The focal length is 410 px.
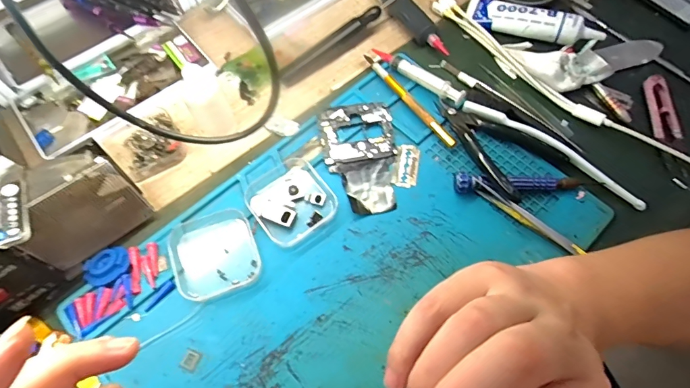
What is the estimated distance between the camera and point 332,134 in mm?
375

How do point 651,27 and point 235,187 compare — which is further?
point 651,27

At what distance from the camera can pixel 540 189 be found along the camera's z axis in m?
0.34

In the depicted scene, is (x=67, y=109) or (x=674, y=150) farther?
(x=67, y=109)

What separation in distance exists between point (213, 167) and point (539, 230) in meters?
0.29

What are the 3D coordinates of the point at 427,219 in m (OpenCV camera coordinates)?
(0.069, 0.021, 0.343)

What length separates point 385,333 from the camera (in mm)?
306

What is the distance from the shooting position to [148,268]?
1.061 ft

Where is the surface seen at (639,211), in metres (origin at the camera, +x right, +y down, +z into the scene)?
(0.242, 0.014, 0.338)

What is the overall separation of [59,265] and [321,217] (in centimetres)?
20.4

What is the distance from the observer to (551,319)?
0.556 feet

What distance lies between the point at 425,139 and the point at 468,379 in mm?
267

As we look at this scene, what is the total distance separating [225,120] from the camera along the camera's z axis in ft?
1.25

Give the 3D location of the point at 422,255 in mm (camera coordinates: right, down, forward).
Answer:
(62, 49, 330)

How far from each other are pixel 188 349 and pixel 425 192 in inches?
8.83

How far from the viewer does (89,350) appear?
178 millimetres

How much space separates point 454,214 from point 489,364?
0.709 feet

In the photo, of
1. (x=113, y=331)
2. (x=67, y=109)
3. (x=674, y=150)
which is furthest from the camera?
(x=67, y=109)

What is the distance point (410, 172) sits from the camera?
0.36 metres

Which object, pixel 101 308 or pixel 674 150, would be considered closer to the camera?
pixel 101 308

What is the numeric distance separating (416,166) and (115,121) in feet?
0.95

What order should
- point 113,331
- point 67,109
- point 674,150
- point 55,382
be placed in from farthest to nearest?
point 67,109 → point 674,150 → point 113,331 → point 55,382

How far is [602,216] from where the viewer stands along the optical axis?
336 mm
